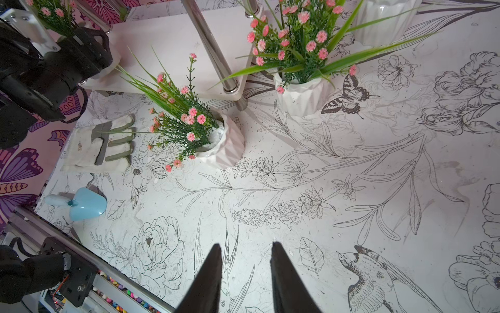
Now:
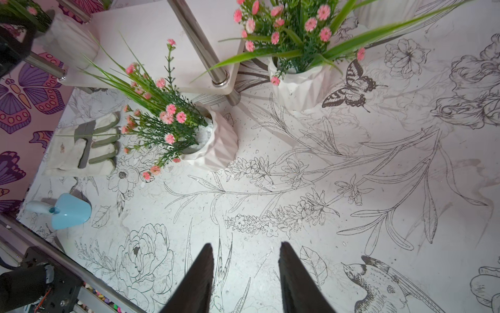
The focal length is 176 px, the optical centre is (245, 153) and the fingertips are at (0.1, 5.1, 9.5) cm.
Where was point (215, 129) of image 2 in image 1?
[226, 130]
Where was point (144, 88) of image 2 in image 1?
[170, 94]
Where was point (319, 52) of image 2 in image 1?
[318, 67]
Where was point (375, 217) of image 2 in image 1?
[367, 212]
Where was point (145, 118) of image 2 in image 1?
[167, 119]
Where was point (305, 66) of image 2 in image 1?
[306, 78]
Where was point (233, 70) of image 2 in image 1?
[242, 79]
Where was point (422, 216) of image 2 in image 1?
[408, 211]
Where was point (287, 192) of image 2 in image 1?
[289, 188]
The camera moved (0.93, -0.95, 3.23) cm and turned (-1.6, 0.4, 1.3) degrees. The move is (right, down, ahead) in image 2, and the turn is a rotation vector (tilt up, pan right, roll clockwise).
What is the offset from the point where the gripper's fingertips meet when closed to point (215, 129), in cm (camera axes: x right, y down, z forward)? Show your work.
Match in image 1: (226, 130)
Lens distortion: small
Corrected for the turn = (226, 130) rotated by (1.6, -0.4, -1.3) degrees = (224, 125)
Shift in x = 224 - 215 = 9 px, too small to triangulate
Depth ≈ 24.6 cm
Right of the camera ≈ -4.2 cm
Down from the camera ≈ -3.2 cm
Offset = (right, down, depth) - fingertips = (-4.2, -3.2, 24.6) - (0.1, 5.1, 9.5) = (-4.3, -8.3, 15.1) cm
Would closing now pinch that exact spot? no
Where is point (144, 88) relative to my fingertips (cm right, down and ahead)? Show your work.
Match in image 1: (170, 94)
Lens distortion: small
Corrected for the turn = (170, 94) rotated by (1.6, -0.4, -1.3) degrees = (166, 90)
Shift in x = 166 - 144 = 22 px
Pixels from centre = 166 - 245 = -79 px
Depth = (focal length × move right - pixels from centre × move ahead) / shift = (176 × 0.93 - (-79) × 3.23) / 22 = (163.68 - (-255.17)) / 22 = 418.85 / 22 = 19.0 cm
Right of the camera ≈ -10.8 cm
Down from the camera ≈ -6.6 cm
Offset = (right, down, depth) - fingertips = (-10.8, -6.6, 19.0) - (0.1, 5.1, 9.5) = (-10.9, -11.7, 9.5) cm
Would closing now pinch that exact spot? no
